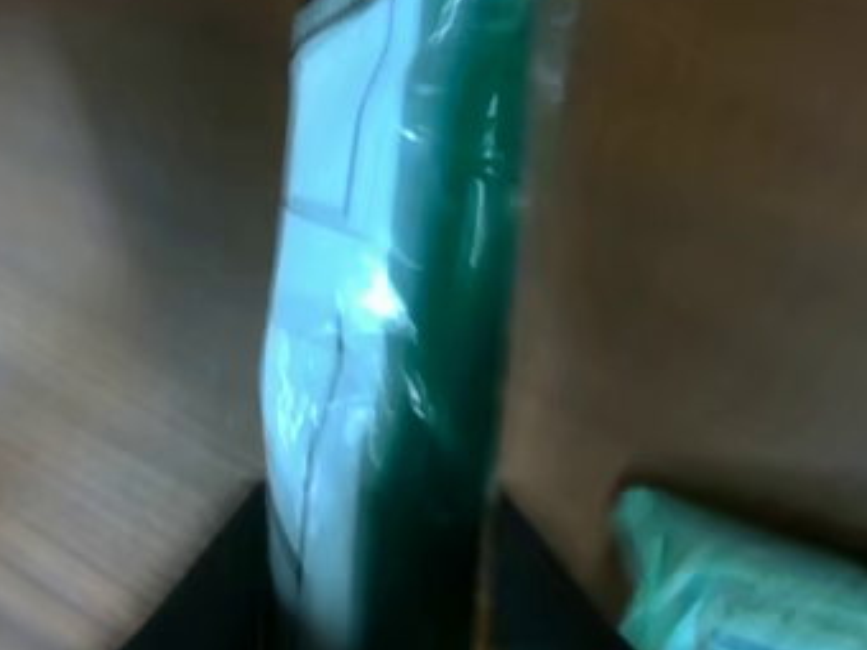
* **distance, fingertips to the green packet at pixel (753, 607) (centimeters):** 18
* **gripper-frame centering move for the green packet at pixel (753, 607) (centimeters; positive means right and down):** [10, 12]
